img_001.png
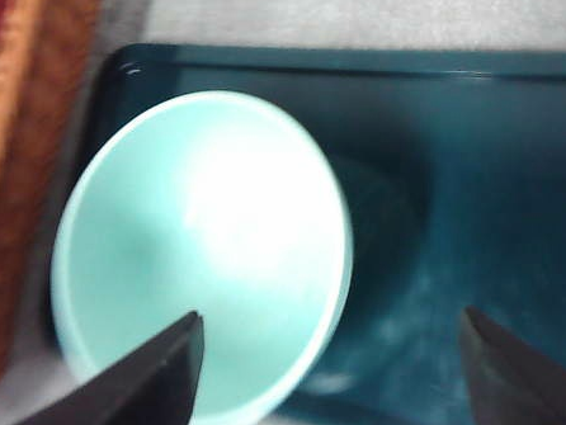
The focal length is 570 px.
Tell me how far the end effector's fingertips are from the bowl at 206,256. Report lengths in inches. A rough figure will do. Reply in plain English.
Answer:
I'd put it at 6 inches.
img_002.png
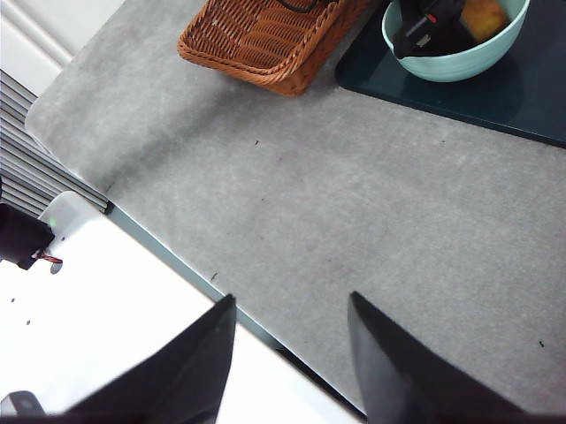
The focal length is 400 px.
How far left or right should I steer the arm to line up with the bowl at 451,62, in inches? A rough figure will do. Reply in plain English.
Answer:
5 inches right, approximately.
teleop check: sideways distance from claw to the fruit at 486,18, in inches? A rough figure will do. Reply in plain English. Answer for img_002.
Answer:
Estimate: 6 inches right.
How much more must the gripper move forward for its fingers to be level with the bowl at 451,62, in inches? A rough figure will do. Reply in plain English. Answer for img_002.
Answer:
Around 9 inches to go.
